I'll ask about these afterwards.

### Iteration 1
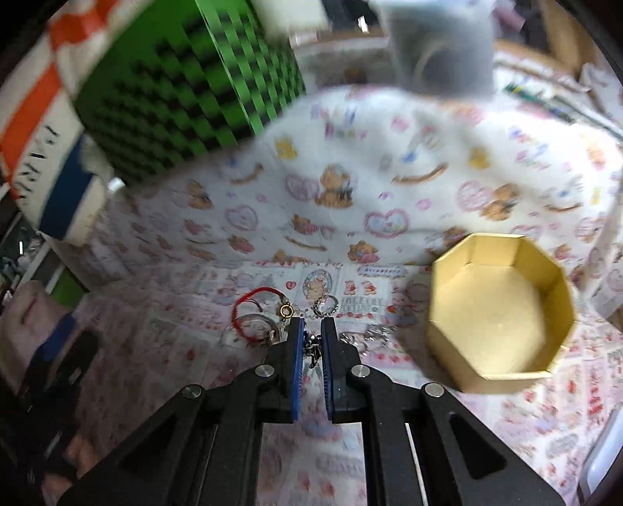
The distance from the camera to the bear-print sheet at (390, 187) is 0.159m.
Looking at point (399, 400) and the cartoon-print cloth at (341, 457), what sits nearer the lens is point (399, 400).
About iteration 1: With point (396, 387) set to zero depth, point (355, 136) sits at 0.063m.

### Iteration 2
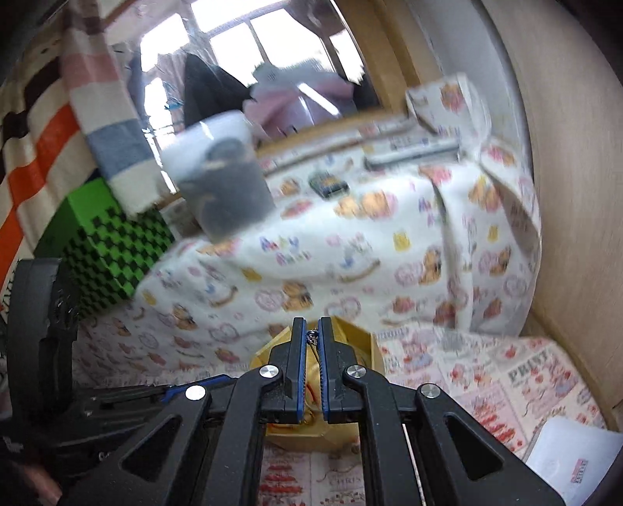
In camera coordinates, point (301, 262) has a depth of 0.197m.

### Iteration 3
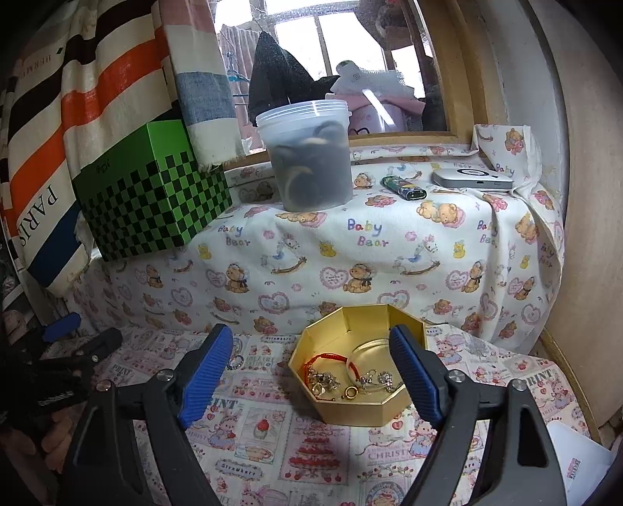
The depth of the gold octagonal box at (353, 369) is 0.217m.
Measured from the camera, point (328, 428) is 0.169m away.
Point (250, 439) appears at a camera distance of 0.165m.
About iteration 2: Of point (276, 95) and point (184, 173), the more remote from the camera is point (276, 95).
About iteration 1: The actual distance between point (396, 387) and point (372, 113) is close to 0.145m.
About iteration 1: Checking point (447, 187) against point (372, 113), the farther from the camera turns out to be point (447, 187).
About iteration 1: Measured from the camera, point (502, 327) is 0.138m away.
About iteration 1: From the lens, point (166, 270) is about 0.311m away.
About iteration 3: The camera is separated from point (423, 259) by 0.211m.
